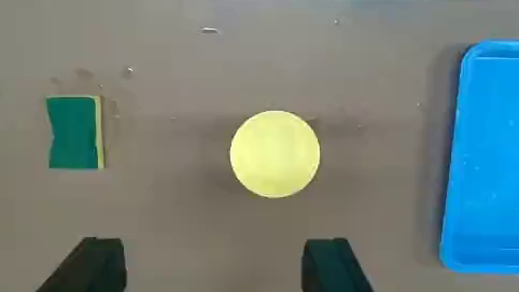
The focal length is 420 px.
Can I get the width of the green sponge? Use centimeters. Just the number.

7.2

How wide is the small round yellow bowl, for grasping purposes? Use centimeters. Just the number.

11.9

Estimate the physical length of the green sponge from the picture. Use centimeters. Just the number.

10.6

